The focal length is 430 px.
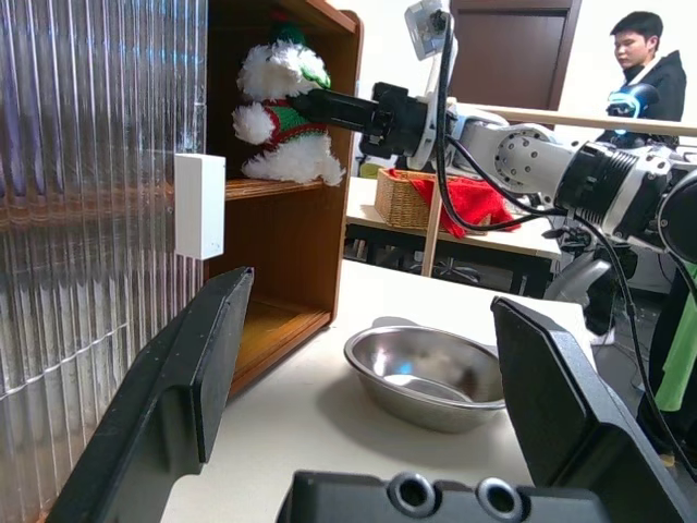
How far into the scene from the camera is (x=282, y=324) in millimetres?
452

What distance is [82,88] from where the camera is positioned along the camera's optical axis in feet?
0.617

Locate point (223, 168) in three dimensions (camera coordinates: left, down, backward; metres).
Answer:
(0.074, -0.056, -0.254)

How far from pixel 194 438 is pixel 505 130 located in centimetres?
34.9

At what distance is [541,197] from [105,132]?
1.024ft

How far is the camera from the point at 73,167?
0.627ft

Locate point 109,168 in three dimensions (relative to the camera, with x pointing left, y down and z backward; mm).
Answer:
(117, -46, -208)

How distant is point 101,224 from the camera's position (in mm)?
210

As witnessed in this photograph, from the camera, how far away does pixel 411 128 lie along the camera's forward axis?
1.179 feet

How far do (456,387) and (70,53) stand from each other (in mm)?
368

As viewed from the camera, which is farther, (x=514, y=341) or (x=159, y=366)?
(x=514, y=341)

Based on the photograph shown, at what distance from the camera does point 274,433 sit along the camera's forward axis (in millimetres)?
323

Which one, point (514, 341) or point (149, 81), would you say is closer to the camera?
point (514, 341)

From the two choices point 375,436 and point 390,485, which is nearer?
point 390,485

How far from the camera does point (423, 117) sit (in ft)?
1.171

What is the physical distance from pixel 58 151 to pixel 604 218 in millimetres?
344

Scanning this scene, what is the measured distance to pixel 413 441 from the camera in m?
0.327
